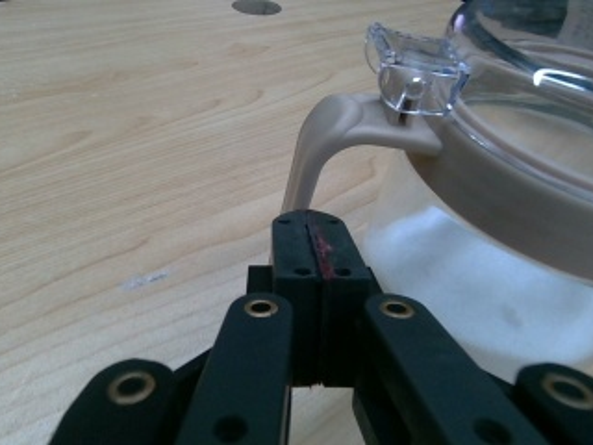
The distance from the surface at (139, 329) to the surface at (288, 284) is 9 centimeters.
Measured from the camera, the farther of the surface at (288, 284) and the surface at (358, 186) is the surface at (358, 186).
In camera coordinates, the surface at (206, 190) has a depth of 20 centimeters.
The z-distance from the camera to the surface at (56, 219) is 17 centimeters.
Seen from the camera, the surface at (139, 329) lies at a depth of 14 centimeters.
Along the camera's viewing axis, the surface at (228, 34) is 34 centimeters out.
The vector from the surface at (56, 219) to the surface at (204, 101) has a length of 13 centimeters.
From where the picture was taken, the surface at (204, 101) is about 26 centimeters away.
